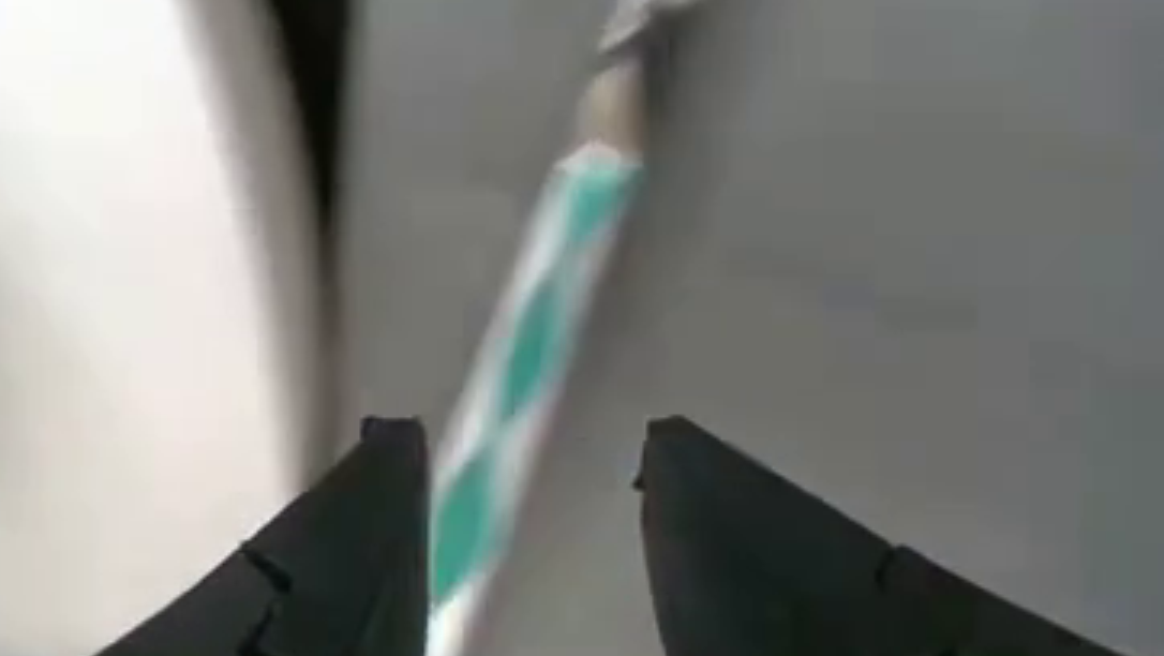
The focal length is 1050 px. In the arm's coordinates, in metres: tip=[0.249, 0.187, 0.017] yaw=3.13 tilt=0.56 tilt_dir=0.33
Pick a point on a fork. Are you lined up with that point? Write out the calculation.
Fork: at (541, 332)
Spot straight below the gripper: (641, 366)
Gap right in the picture ≈ -0.013 m
Gap up in the picture ≈ 0.001 m
Picture right, in the arm's axes = (cos(yaw), sin(yaw)) = (cos(3.13), sin(3.13)) = (-1.000, 0.012)
Picture up, in the arm's axes = (-sin(yaw), cos(yaw)) = (-0.012, -1.000)
Move = gap right · picture right + gap up · picture up = -0.013 · (-1.000, 0.012) + 0.001 · (-0.012, -1.000) = (0.013, -0.001) m
Target = tip + move = (0.249, 0.187) + (0.013, -0.001) = (0.262, 0.186) m
Distance to move = √(0.013² + (-0.001)²) = 0.013 m
Lined up (within 0.02 m)? 0.013 < 0.02, so yes
